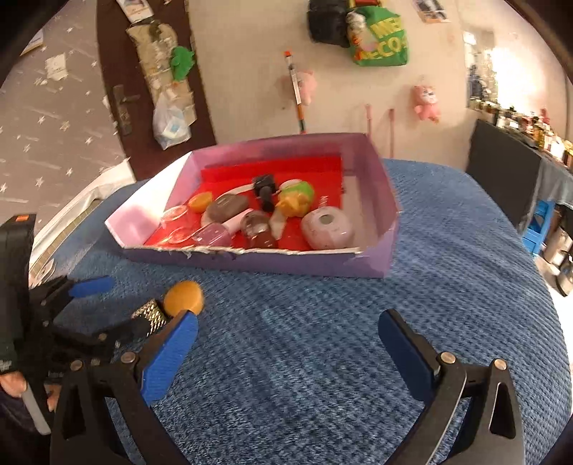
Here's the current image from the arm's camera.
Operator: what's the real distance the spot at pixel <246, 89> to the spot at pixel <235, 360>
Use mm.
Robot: 1488 mm
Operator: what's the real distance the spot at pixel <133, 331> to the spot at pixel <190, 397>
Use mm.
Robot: 67 mm
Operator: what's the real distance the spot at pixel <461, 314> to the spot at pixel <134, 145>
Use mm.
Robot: 1164 mm
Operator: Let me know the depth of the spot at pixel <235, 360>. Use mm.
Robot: 141 mm
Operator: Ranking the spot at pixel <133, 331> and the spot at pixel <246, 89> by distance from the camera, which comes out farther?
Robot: the spot at pixel <246, 89>
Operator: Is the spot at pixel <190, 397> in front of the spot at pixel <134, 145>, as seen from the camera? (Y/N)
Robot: Y
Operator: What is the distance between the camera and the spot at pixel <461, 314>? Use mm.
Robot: 131 mm
